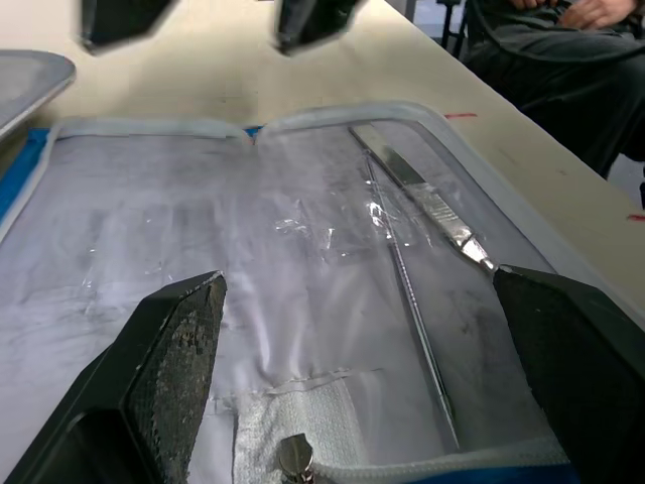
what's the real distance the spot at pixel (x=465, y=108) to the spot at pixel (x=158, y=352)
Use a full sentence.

The distance from the spot at pixel (x=465, y=108) to the spot at pixel (x=158, y=352) is 0.210 meters.

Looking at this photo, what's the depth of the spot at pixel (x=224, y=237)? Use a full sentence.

Seen from the camera, the spot at pixel (x=224, y=237) lies at a depth of 0.127 meters.

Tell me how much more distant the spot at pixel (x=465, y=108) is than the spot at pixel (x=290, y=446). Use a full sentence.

The depth gap between the spot at pixel (x=290, y=446) and the farther spot at pixel (x=465, y=108) is 0.139 meters.

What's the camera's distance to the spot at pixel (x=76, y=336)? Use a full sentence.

The spot at pixel (x=76, y=336) lies at roughly 0.098 meters from the camera.

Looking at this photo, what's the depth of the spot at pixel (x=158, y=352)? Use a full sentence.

The camera is separated from the spot at pixel (x=158, y=352) by 0.063 meters.

